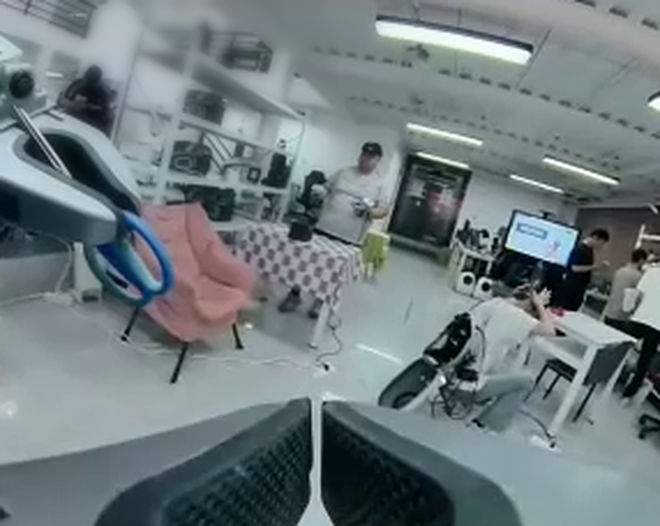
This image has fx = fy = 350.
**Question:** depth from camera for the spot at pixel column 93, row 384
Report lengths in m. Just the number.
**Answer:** 1.85

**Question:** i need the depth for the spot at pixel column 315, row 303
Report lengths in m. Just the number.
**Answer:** 4.08

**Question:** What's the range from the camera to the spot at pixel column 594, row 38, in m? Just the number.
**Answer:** 2.08

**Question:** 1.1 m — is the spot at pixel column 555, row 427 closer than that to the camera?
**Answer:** no

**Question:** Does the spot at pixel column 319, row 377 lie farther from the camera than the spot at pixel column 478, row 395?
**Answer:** yes

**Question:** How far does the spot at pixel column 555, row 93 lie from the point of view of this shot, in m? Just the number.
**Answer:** 3.71

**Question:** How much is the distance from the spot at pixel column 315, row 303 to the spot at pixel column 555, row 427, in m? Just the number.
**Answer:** 2.72

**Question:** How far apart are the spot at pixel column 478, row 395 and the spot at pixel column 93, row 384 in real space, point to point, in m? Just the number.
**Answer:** 2.56

